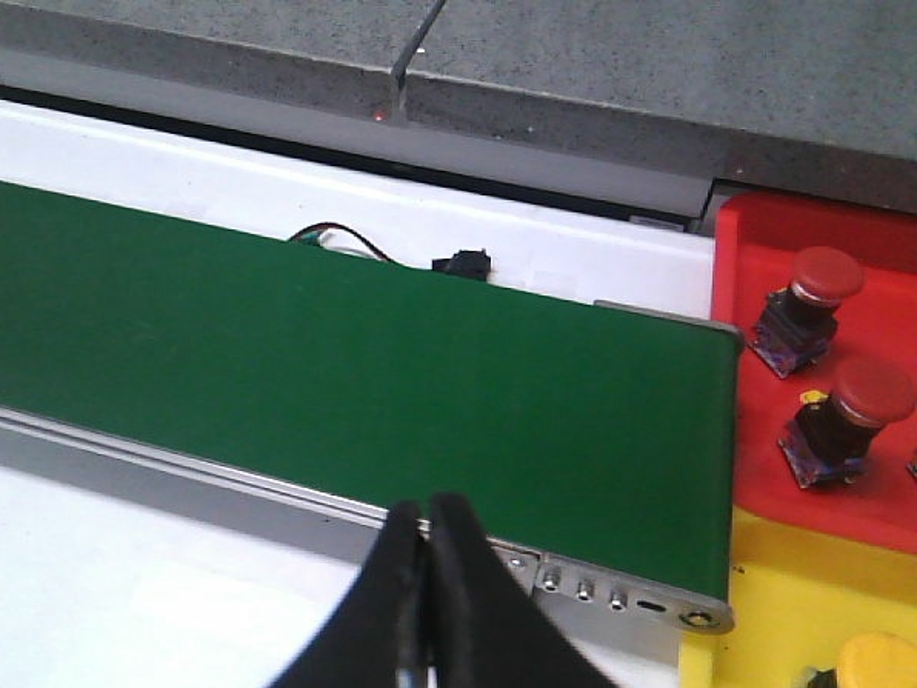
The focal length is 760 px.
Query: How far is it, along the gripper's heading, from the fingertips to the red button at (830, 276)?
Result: 30.4 centimetres.
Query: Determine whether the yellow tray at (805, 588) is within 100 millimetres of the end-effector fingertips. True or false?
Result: False.
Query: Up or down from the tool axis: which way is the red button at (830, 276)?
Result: Down.
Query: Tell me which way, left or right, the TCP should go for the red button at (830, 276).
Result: Right.
